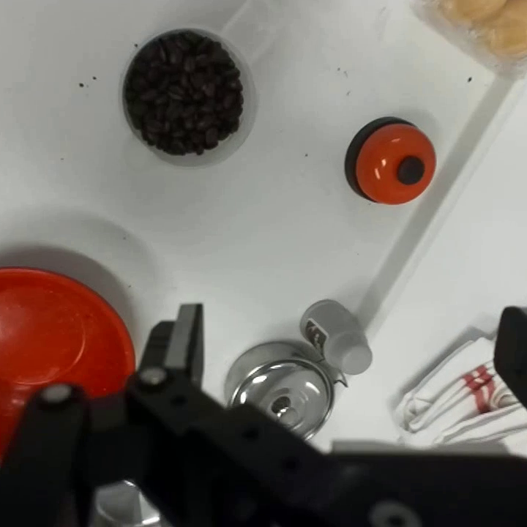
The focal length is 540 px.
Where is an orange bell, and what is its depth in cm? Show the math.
Location: (394, 162)
Endpoints: (382, 203), (407, 123)
Span in the image = sqrt((407 - 382)^2 + (203 - 123)^2) = 84 px
Physical span ≈ 6.3 cm
Distance from the camera = focal length * physical span / span in the image = 540 * 6.3 / 84 = 40.5 cm
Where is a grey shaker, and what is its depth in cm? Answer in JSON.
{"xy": [336, 335], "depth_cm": 44.2}
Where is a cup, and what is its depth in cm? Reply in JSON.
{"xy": [184, 94], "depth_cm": 36.1}
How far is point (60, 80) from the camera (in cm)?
36.8
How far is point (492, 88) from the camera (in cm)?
44.2
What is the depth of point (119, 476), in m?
0.116
